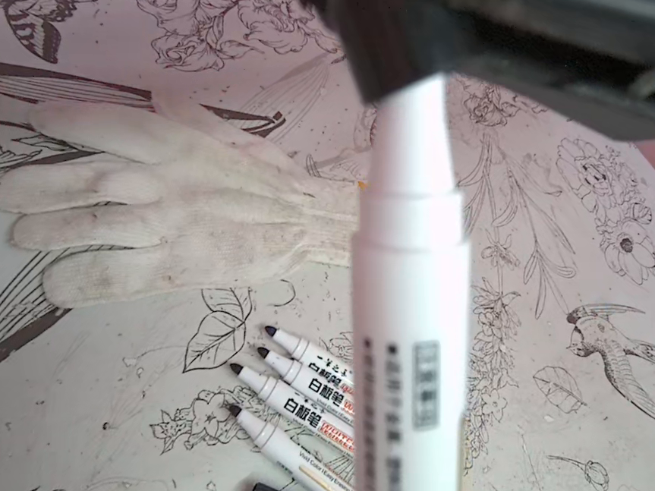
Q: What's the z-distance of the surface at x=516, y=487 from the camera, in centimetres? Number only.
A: 31.4
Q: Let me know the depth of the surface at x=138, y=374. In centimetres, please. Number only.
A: 27.3
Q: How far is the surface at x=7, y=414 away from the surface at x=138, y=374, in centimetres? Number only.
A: 5.2
